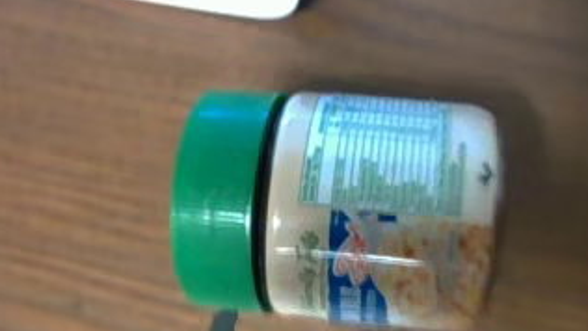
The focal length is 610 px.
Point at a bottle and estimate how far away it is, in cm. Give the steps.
Location: (337, 186)
Edges: (174, 195), (493, 220)
Apparent span = sqrt((493 - 174)**2 + (220 - 195)**2) = 320 px
True span ~ 8.2 cm
Depth = focal length * true span / apparent span = 610 * 8.2 / 320 = 15.6 cm
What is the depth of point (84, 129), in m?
0.227
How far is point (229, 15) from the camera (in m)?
0.234
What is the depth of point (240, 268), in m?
0.160
